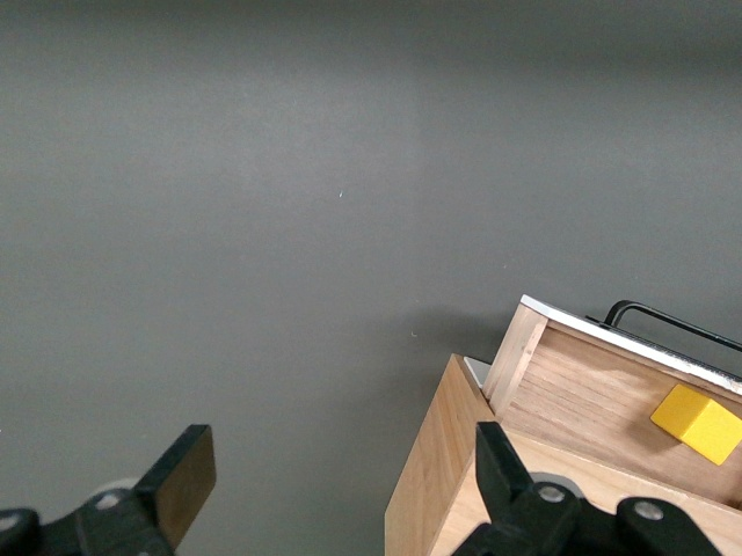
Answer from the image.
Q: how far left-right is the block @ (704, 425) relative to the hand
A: right by 32.8 cm
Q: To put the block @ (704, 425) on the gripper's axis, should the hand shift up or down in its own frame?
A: down
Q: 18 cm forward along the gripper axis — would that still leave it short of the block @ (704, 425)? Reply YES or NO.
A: YES
